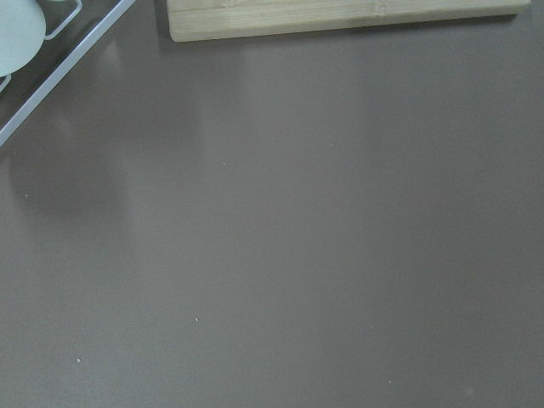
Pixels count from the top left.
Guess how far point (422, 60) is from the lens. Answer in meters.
0.371 meters.
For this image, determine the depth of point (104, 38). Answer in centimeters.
35.3 centimeters.
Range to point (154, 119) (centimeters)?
35.6 centimeters.
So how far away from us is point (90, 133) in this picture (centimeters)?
35.3 centimeters.
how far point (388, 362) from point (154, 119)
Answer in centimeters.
31.0 centimeters.
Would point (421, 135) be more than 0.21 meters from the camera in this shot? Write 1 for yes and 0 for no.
1
